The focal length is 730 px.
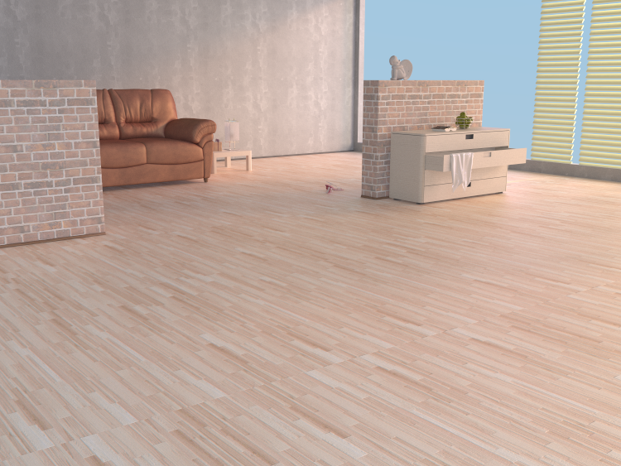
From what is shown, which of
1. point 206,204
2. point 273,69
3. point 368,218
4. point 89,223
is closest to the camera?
point 89,223

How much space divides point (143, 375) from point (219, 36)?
7.51m

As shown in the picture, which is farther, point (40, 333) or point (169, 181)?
point (169, 181)

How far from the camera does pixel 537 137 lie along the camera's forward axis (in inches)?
341

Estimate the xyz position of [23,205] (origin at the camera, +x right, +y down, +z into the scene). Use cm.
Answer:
(-187, -18, 477)

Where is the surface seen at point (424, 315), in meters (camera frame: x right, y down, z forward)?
(0.52, 0.38, 3.38)

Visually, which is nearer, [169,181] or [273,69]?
[169,181]

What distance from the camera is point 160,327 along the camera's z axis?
10.5 ft

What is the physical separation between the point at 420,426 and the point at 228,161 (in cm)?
717

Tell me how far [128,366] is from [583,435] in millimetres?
1619

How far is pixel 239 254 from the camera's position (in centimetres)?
457

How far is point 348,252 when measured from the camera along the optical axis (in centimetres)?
462

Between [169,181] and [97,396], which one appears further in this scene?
[169,181]

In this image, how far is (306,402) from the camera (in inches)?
96.8

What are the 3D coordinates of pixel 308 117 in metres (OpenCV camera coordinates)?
(-0.03, -1.65, 10.61)

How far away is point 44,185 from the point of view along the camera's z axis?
483 centimetres

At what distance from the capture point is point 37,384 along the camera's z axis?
8.53 feet

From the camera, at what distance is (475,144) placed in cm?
669

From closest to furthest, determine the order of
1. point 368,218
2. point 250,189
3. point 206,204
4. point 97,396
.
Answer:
point 97,396 < point 368,218 < point 206,204 < point 250,189

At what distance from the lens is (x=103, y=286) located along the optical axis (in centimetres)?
384

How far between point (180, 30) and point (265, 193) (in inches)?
128

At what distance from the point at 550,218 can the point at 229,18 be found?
5467 mm

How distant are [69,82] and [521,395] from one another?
361 centimetres
